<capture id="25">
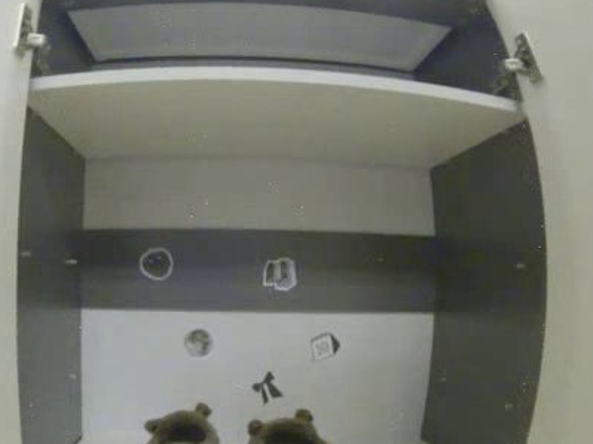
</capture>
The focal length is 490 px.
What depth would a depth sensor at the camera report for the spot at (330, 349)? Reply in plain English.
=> From the viewpoint of this photo, the spot at (330, 349) is 652mm away.
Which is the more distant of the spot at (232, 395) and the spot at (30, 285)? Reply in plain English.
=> Of the spot at (232, 395) and the spot at (30, 285), the one with the larger depth is the spot at (232, 395).
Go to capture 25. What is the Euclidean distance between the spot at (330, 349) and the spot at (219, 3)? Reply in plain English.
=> Measured in 3D, the distance from the spot at (330, 349) to the spot at (219, 3) is 531mm.
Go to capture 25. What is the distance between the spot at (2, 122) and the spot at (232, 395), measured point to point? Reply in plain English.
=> In the real scene, the spot at (2, 122) and the spot at (232, 395) are separated by 498mm, point to point.
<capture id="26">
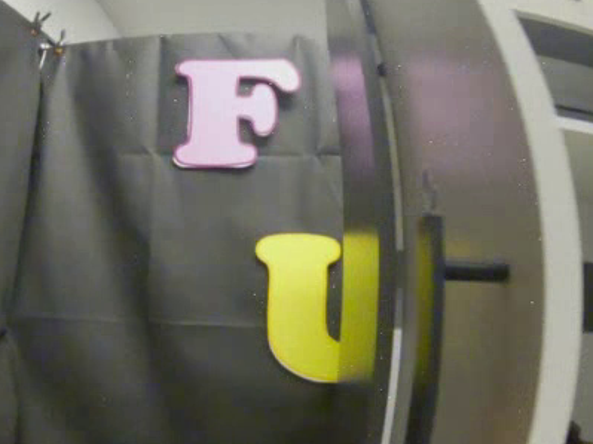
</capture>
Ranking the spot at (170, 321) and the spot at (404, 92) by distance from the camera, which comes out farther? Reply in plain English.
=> Between the spot at (404, 92) and the spot at (170, 321), the one that lies farther from the camera is the spot at (170, 321).
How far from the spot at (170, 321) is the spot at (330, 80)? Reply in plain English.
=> The spot at (330, 80) and the spot at (170, 321) are 756mm apart.
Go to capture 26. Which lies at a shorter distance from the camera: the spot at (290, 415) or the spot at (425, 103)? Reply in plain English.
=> Between the spot at (425, 103) and the spot at (290, 415), the nearer to the camera turns out to be the spot at (425, 103).
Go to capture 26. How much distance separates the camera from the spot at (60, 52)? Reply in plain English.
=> The distance between the lens and the spot at (60, 52) is 1101mm.
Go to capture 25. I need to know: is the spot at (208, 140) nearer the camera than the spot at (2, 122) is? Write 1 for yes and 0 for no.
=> 0
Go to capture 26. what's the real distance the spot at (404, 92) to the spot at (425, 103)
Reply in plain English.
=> Measured point to point, the spot at (404, 92) and the spot at (425, 103) are 66mm apart.
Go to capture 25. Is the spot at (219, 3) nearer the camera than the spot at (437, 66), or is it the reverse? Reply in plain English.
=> Depth-wise, of the spot at (219, 3) and the spot at (437, 66), the nearer is the spot at (219, 3).
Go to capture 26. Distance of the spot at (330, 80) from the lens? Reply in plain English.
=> The spot at (330, 80) is at a depth of 1145mm.
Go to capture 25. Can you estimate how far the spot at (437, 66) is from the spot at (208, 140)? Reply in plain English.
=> The distance of the spot at (208, 140) from the spot at (437, 66) is about 358mm.
